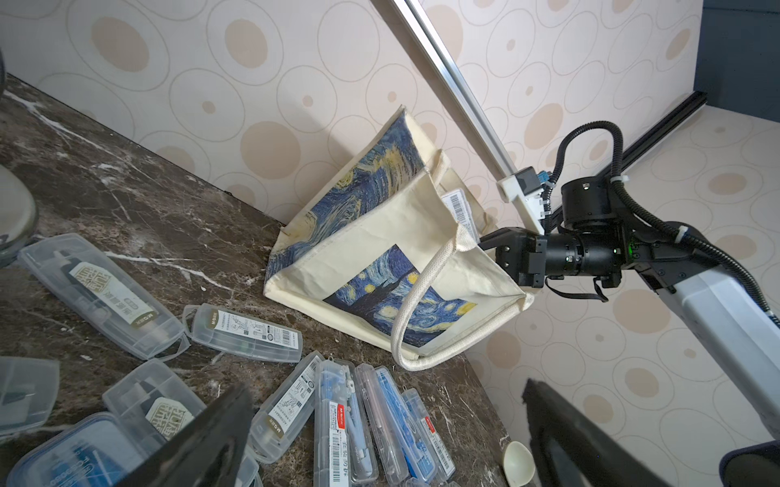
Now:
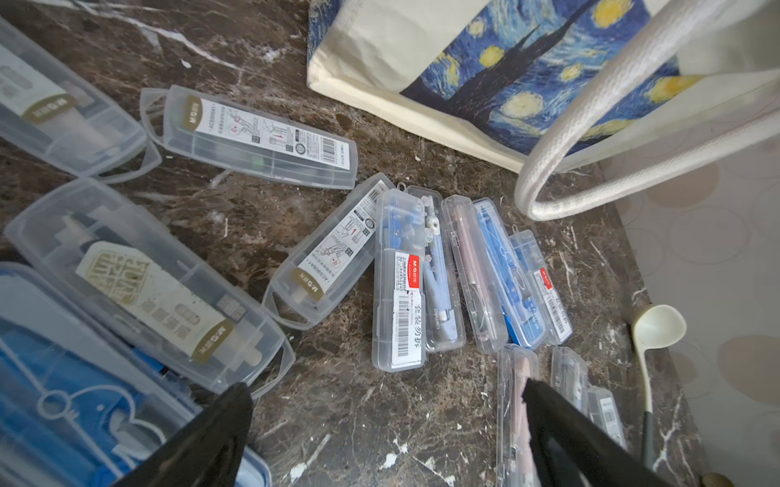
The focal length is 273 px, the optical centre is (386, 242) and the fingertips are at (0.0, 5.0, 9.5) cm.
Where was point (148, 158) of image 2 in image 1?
[182, 346]
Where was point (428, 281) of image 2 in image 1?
[349, 426]
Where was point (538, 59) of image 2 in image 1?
[390, 292]
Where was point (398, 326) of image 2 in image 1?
[332, 457]
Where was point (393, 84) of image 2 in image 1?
[319, 295]
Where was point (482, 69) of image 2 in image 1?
[366, 293]
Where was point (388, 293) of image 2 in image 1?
[325, 431]
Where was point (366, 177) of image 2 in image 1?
[305, 354]
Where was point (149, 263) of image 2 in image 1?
[185, 411]
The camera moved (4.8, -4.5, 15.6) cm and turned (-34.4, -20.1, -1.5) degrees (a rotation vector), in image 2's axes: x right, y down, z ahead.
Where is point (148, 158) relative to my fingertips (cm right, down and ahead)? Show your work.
Same point in image 1: (182, 346)
Lens distortion: small
Without the rotation = (182, 346) rotated by (34.4, 20.1, 1.5) degrees = (309, 169)
Parallax in x = 309 - 148 = 161 px
Pixels from centre = 309 - 386 = -77 px
Depth = (focal length * move right - pixels from centre * move ahead) / parallax = (273 * 4.8 - (-77) * 15.6) / 161 = (1310.4 - (-1201.2)) / 161 = 2511.6 / 161 = 15.6 cm
Right of the camera ~ -13.7 cm
Down from the camera ~ -4.6 cm
From the fingertips = (right, down, depth) - fingertips = (-13.7, -4.6, 15.6) - (0.0, 5.0, 9.5) = (-13.7, -9.6, 6.1) cm
If I closed now, would that point be between the fingertips? no
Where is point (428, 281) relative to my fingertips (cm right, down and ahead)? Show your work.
Same point in image 1: (349, 426)
Lens distortion: small, but non-square pixels can throw off triangulation
Estimated depth ~ 23.5 cm
Right of the camera ~ 3.6 cm
Down from the camera ~ 3.1 cm
From the fingertips = (right, down, depth) - fingertips = (3.6, 3.1, 23.5) - (0.0, 5.0, 9.5) = (3.6, -1.9, 14.0) cm
If I closed now, would that point be between the fingertips? no
